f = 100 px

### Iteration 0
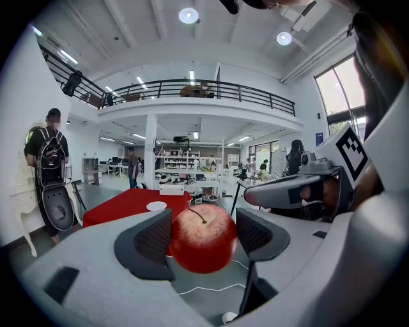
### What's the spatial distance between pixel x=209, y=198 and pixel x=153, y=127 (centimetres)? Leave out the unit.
250


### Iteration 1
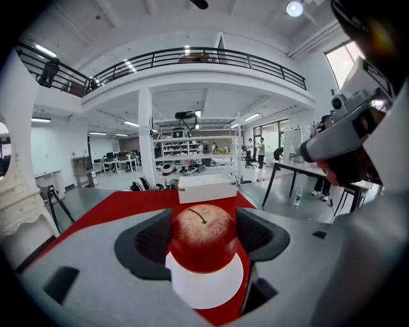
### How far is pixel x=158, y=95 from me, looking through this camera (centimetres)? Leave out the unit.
240

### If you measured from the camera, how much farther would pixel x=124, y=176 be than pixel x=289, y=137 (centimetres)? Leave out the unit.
65

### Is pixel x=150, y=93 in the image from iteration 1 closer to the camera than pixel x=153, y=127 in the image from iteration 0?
yes

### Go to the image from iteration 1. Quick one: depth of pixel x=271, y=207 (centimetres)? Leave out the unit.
128

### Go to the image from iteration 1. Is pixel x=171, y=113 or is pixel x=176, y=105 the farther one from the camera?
pixel x=171, y=113

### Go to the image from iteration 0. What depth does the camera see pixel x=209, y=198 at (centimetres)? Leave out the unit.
239

